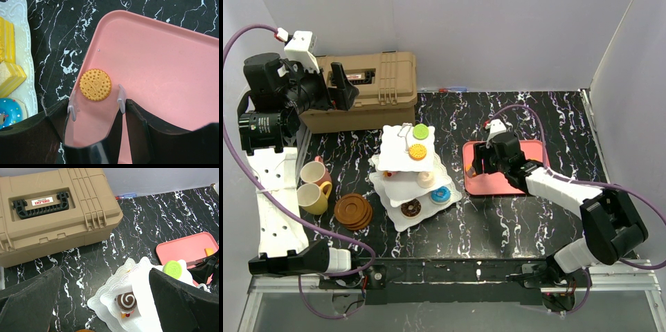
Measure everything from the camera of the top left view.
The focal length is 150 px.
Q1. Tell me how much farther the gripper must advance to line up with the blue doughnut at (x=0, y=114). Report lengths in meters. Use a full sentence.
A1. To be level with the blue doughnut at (x=0, y=114), the gripper must still advance 0.027 m.

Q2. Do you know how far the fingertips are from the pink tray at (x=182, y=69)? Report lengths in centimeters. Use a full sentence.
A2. The pink tray at (x=182, y=69) sits 14.6 cm from the gripper's fingertips.

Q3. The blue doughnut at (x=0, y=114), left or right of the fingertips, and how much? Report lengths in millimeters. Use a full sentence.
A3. Laterally, the blue doughnut at (x=0, y=114) lies away from the gripper tips by 145 mm left.

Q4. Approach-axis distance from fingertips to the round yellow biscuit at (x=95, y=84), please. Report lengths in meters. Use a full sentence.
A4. The fingertips would draw even with the round yellow biscuit at (x=95, y=84) after a forward move of 0.060 m.

